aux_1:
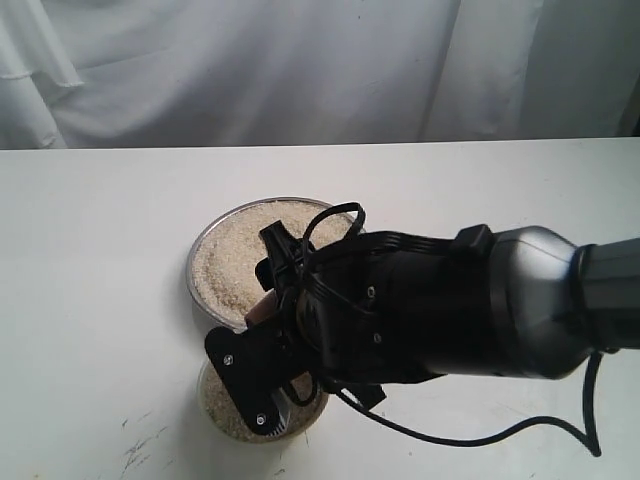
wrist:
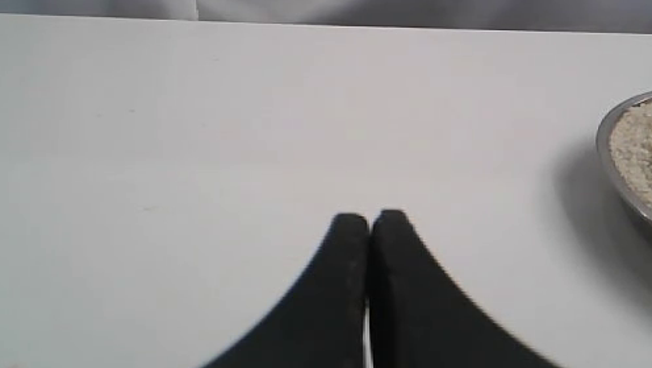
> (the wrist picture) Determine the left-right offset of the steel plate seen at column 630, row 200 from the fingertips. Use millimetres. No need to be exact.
147 mm to the right
